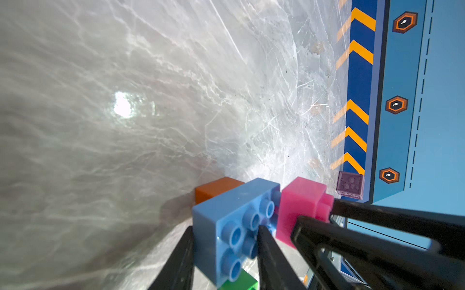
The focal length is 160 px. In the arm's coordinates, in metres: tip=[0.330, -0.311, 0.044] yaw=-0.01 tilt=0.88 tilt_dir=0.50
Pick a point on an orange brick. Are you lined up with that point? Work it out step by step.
Orange brick: at (214, 188)
Spot straight below the gripper: (227, 234)
Gap right in the picture ≈ 0.008 m (measured in the arm's xy plane; from this camera angle, the point appears left of the landing spot)
Gap up in the picture ≈ 0.020 m
Picture right, in the arm's axes = (cos(yaw), sin(yaw)) = (cos(-0.01), sin(-0.01)) = (1.000, -0.010)
Picture up, in the arm's axes = (-sin(yaw), cos(yaw)) = (0.010, 1.000)
Move = gap right * picture right + gap up * picture up = 0.008 * (1.000, -0.010) + 0.020 * (0.010, 1.000) = (0.008, 0.020) m
Target = tip + move = (0.330, -0.311) + (0.008, 0.020) = (0.338, -0.291) m
Length of the move = sqrt(0.008^2 + 0.020^2) = 0.022 m
Lined up (within 0.02 m)? 0.022 >= 0.02, so no
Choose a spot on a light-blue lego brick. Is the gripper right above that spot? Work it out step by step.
Light-blue lego brick: at (232, 220)
Spot straight below the gripper: (227, 234)
Gap right in the picture ≈ -0.008 m (measured in the arm's xy plane; from this camera angle, the point appears right of the landing spot)
Gap up in the picture ≈ 0.016 m
Picture right, in the arm's axes = (cos(yaw), sin(yaw)) = (cos(-0.01), sin(-0.01)) = (1.000, -0.010)
Picture up, in the arm's axes = (-sin(yaw), cos(yaw)) = (0.010, 1.000)
Move = gap right * picture right + gap up * picture up = -0.008 * (1.000, -0.010) + 0.016 * (0.010, 1.000) = (-0.008, 0.016) m
Target = tip + move = (0.330, -0.311) + (-0.008, 0.016) = (0.322, -0.295) m
Length of the move = sqrt((-0.008)^2 + 0.016^2) = 0.018 m
Lined up (within 0.02 m)? 0.018 < 0.02, so yes
